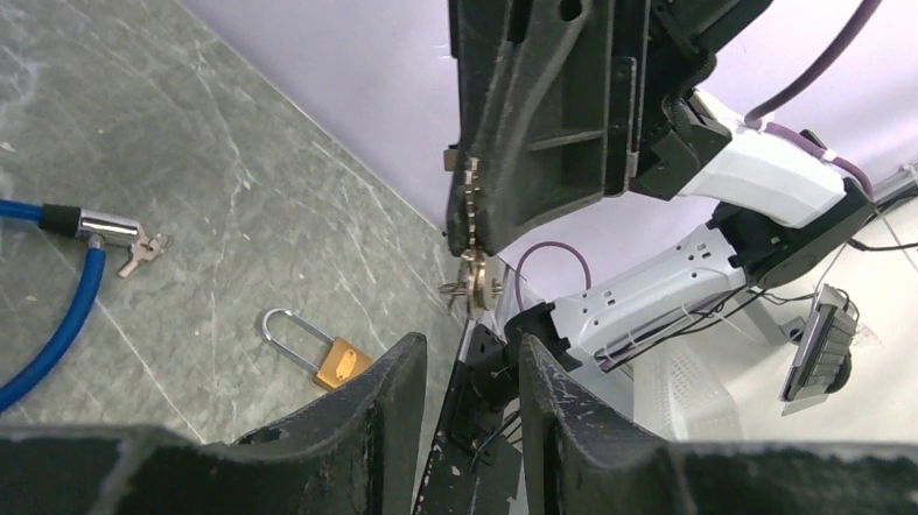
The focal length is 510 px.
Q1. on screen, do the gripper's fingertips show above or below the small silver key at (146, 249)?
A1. below

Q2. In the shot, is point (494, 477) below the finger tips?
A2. yep

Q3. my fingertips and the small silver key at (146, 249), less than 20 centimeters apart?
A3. nope

